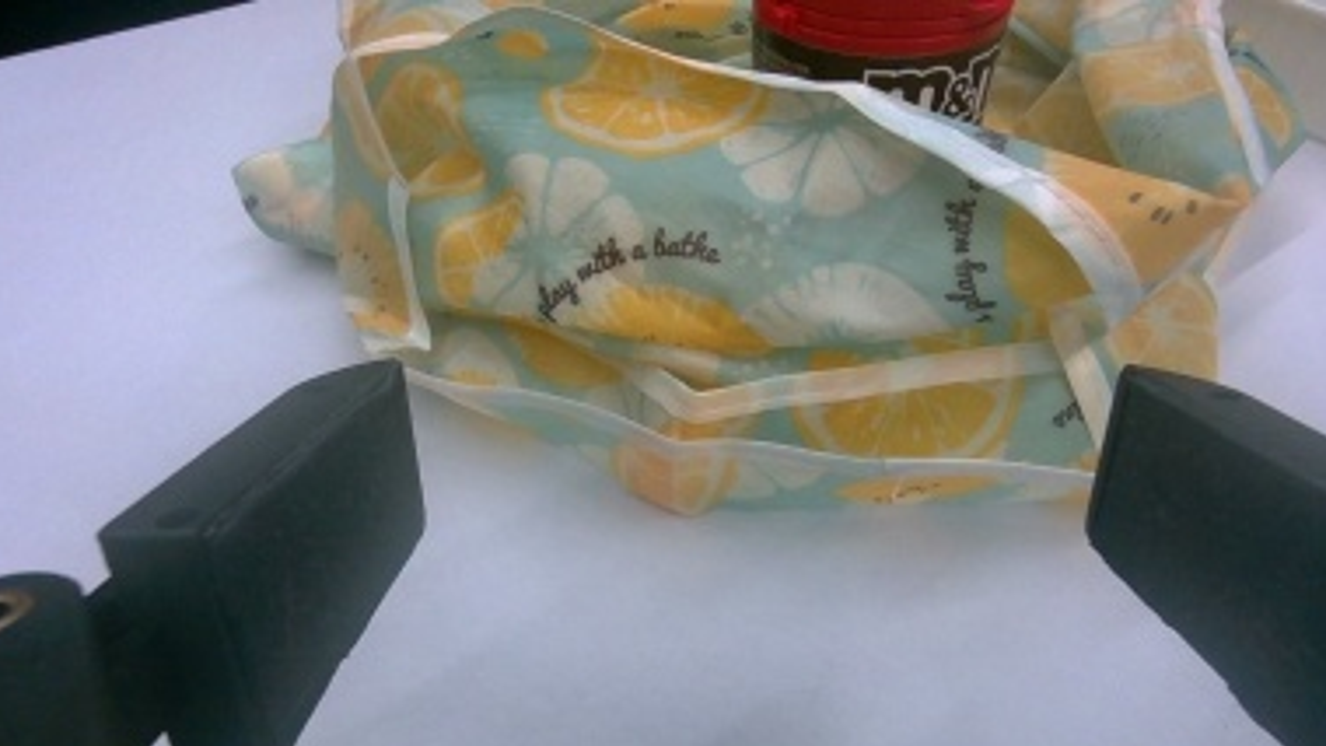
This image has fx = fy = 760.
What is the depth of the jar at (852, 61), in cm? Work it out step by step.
Actual size ≈ 5.9 cm
Opposite edges: (753, 61), (995, 61)
Apparent size = 995 − 753 = 242 px
Distance = focal length × actual size ÷ apparent size = 760 × 5.9 ÷ 242 = 18.5 cm
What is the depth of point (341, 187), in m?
0.188
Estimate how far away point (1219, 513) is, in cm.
7.5
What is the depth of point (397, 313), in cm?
18.6
